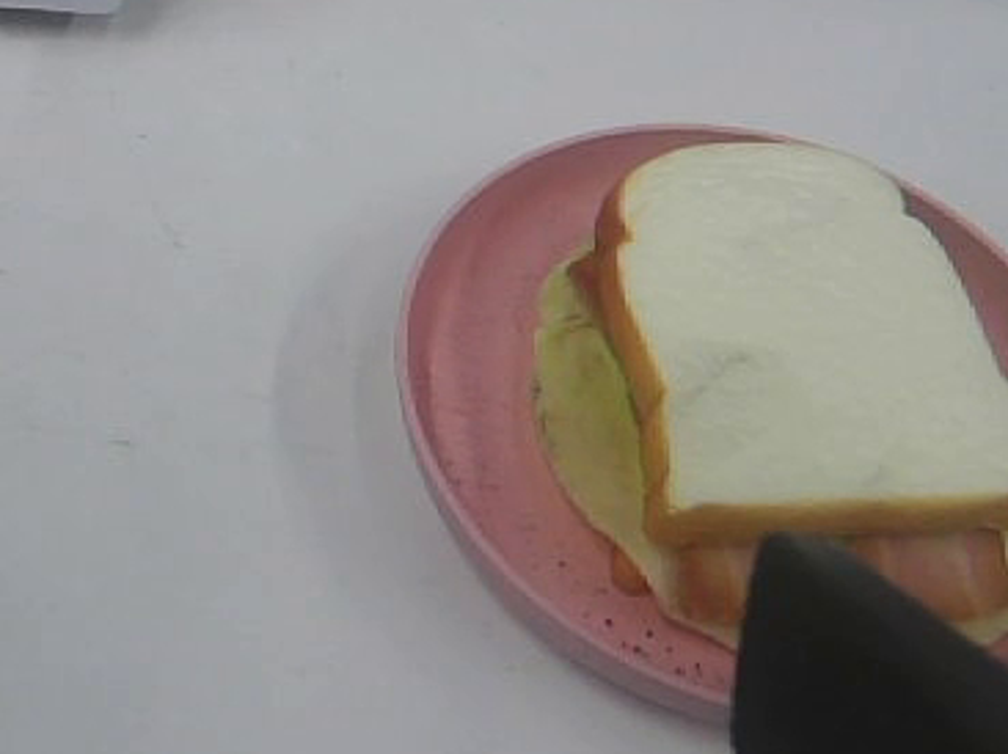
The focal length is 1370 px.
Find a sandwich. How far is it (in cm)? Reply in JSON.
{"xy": [764, 353], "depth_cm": 38.7}
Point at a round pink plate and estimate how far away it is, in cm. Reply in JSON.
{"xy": [488, 262], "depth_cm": 44.9}
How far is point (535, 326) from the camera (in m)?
0.441
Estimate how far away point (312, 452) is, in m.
0.418
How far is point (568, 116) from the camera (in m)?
0.516
